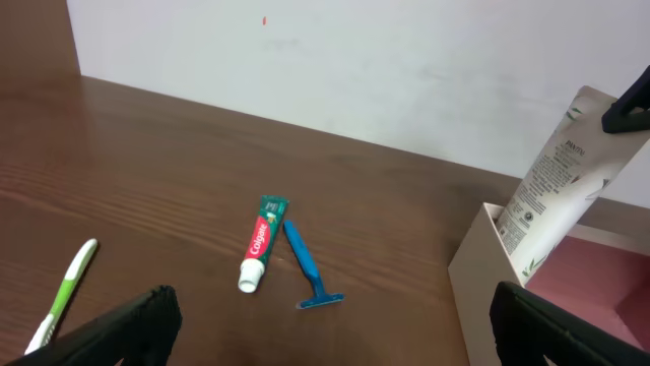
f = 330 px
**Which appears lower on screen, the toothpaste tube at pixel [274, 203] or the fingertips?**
The fingertips

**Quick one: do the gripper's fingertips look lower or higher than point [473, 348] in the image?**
Higher

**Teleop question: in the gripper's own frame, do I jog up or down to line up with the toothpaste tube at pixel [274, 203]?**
Down

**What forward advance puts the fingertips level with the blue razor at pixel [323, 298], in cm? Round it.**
Around 15 cm

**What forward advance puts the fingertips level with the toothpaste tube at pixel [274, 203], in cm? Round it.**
Around 27 cm

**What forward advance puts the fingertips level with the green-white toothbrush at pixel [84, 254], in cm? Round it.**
Around 15 cm

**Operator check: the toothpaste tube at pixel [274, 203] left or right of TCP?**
Left

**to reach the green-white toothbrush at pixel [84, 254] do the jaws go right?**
No

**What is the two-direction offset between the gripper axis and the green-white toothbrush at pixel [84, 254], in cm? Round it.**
Left 21 cm; down 11 cm

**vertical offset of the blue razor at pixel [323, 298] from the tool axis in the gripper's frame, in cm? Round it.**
Down 15 cm

